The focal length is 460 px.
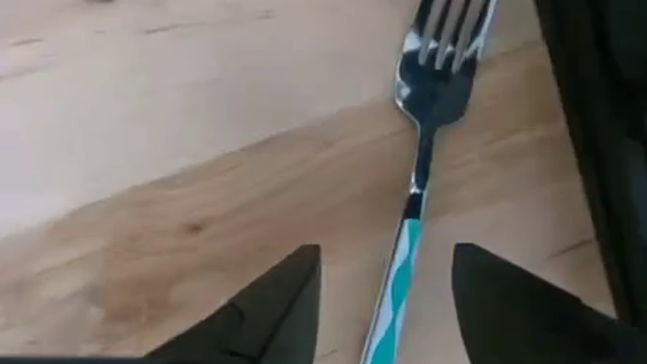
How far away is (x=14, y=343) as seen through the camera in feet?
0.423

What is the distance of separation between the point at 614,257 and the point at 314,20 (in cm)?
11.9

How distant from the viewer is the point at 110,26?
0.122 meters

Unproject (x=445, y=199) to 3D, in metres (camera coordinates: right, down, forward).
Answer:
(0.038, 0.005, 0.142)

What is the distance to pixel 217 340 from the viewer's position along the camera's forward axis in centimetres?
6.1

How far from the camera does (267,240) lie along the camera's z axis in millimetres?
136

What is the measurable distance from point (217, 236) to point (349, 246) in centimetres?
3.9

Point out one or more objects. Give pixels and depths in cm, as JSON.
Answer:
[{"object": "fork", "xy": [418, 166], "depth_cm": 13.7}]

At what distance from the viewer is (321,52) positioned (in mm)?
131

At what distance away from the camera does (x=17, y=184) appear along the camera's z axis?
124mm

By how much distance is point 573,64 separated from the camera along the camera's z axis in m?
0.129

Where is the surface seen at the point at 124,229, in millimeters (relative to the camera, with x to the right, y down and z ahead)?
(-55, 13, 129)

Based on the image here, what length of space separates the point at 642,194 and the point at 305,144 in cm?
9.6

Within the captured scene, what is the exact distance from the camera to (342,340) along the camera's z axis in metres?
0.144

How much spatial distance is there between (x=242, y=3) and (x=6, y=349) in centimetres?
11.5
